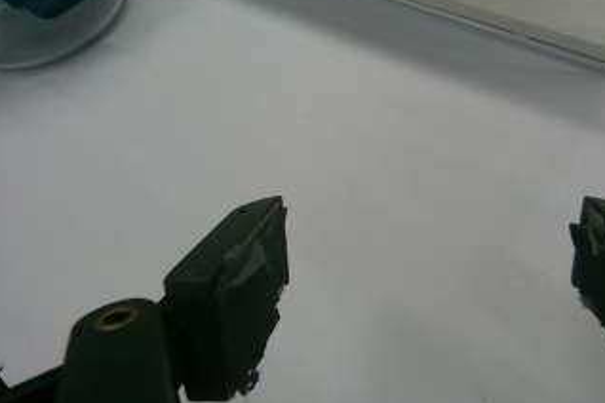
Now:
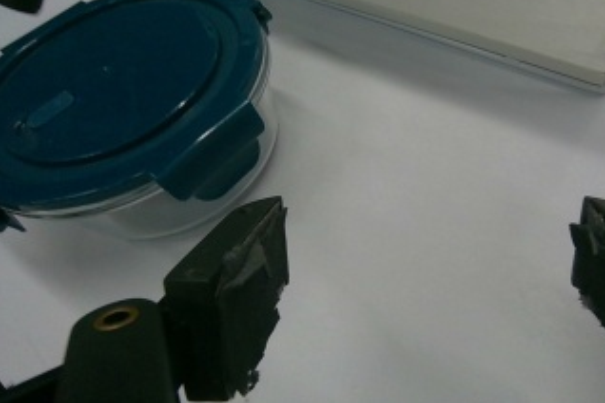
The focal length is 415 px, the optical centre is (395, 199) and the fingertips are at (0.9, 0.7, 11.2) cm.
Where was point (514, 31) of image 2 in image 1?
[525, 6]
